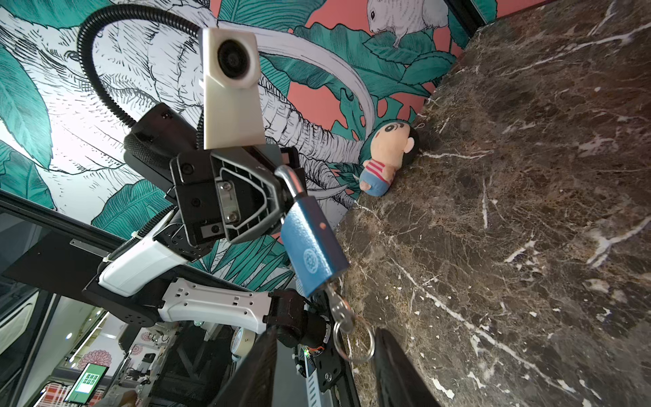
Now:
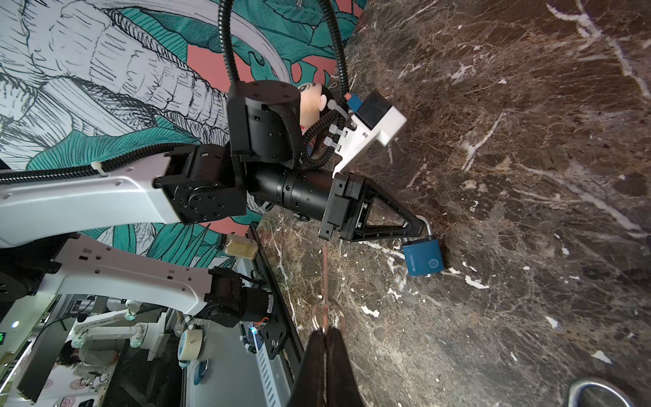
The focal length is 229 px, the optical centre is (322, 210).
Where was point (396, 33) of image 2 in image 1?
[504, 82]
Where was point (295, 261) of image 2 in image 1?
[358, 298]
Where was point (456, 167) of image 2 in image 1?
[579, 258]
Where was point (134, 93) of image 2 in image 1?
hidden
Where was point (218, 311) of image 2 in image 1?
[281, 330]
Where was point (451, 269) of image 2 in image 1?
[561, 381]
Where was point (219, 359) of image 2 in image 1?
hidden
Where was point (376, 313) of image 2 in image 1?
[450, 394]
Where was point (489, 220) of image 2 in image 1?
[627, 341]
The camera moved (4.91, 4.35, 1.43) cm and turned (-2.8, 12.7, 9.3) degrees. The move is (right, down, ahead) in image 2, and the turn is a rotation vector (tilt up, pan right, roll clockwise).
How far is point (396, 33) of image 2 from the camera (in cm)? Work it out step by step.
In image 1: (504, 82)
Lens distortion: small, but non-square pixels can throw off triangulation
Depth by eye ≈ 46.1 cm
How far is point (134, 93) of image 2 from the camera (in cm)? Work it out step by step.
In image 1: hidden, so can't triangulate
Depth by eye ≈ 50.9 cm
